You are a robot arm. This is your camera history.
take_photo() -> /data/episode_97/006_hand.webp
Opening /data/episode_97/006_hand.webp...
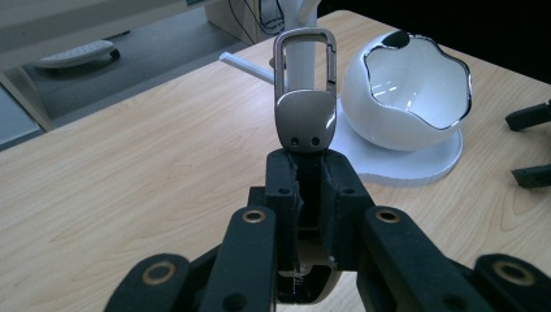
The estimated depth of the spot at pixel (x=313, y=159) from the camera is 10.8 cm.
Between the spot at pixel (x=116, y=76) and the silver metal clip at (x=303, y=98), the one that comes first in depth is the silver metal clip at (x=303, y=98).
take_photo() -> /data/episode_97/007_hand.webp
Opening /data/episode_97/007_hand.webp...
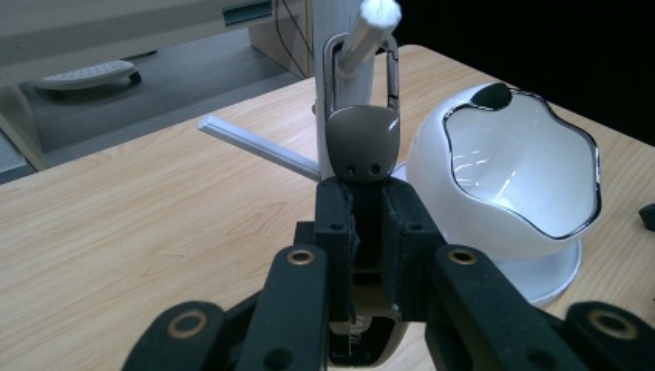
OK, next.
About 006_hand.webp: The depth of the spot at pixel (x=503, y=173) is 31.4 cm.
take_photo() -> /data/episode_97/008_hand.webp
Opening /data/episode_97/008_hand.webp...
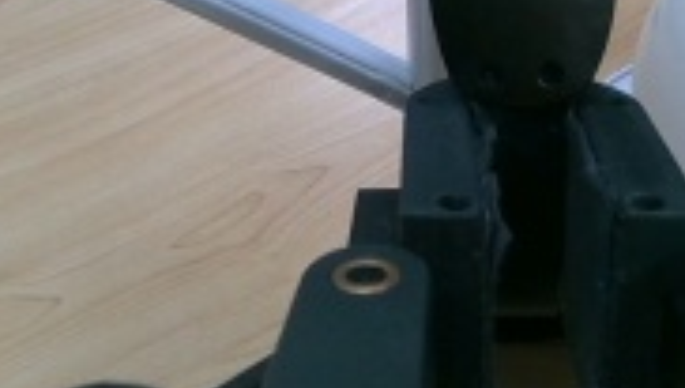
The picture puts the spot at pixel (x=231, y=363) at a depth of 25.7 cm.
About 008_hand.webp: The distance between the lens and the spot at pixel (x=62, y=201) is 30.5 cm.
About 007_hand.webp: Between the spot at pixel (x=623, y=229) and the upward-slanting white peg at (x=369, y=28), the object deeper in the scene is the spot at pixel (x=623, y=229).
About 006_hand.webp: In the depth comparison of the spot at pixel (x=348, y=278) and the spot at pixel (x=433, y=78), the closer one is the spot at pixel (x=348, y=278).
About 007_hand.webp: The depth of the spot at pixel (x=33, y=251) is 27.5 cm.
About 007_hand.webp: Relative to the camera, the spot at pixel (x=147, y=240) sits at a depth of 28.5 cm.
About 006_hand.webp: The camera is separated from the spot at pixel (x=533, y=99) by 39.6 cm.
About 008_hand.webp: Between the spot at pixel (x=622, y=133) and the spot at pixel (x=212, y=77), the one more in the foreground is the spot at pixel (x=622, y=133).
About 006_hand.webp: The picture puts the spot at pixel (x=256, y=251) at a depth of 6.1 cm.
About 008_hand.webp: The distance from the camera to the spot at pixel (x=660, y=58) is 21.7 cm.
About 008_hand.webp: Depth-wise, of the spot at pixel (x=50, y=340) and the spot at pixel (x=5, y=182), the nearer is the spot at pixel (x=50, y=340).
